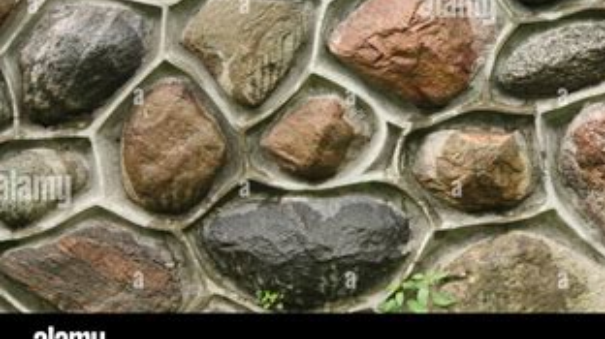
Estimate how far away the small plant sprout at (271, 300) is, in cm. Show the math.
Opposite edges: (256, 300), (283, 300)
Physical span ≈ 6.9 cm
Span in pixels = 283 - 256 = 27 px
Focal length ≈ 1180 px
Depth = focal length × physical span / span in pixels = 1180 × 6.9 / 27 = 301.6 cm
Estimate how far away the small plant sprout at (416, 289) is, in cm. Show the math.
Opposite edges: (380, 303), (453, 303)
Physical span ≈ 18.5 cm
Span in pixels = 453 - 380 = 73 px
Depth = focal length × physical span / span in pixels = 1180 × 18.5 / 73 = 299.0 cm
